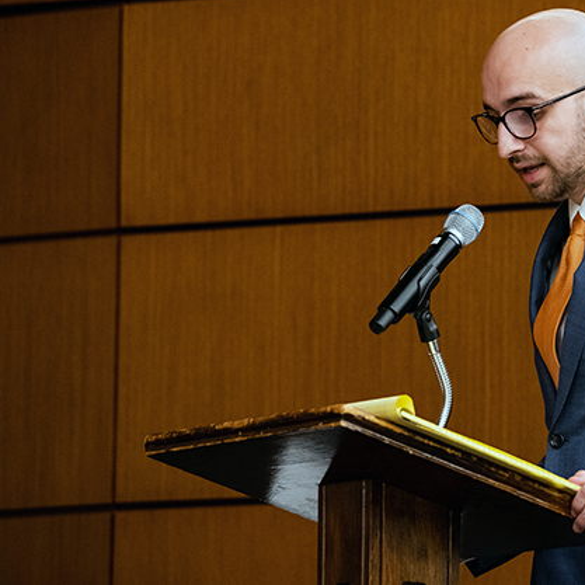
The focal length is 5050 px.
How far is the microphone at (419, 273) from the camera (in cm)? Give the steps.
Edges: (462, 204), (394, 324)
True span parallel to the image plane ~ 13.6 cm
Apparent span = sqrt((462 - 394)**2 + (324 - 204)**2) = 138 px
Depth = focal length * true span / apparent span = 5050 * 13.6 / 138 = 497.7 cm
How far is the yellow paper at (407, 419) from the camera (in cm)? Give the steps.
Edges: (359, 401), (579, 490)
True span parallel to the image plane ~ 22.1 cm
Apparent span = sqrt((579 - 359)**2 + (490 - 401)**2) = 237 px
Depth = focal length * true span / apparent span = 5050 * 22.1 / 237 = 470.9 cm
